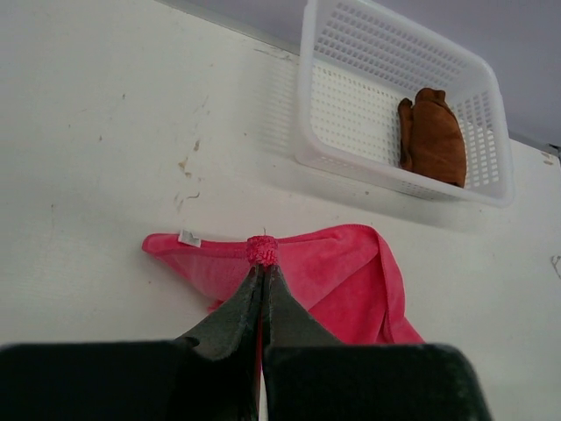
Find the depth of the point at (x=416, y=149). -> around 519mm
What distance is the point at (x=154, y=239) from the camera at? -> around 370mm
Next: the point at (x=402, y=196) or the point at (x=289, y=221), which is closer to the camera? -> the point at (x=289, y=221)
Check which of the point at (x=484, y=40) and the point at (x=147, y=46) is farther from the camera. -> the point at (x=484, y=40)
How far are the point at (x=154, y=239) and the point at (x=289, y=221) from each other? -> around 168mm
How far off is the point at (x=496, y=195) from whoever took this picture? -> around 495mm
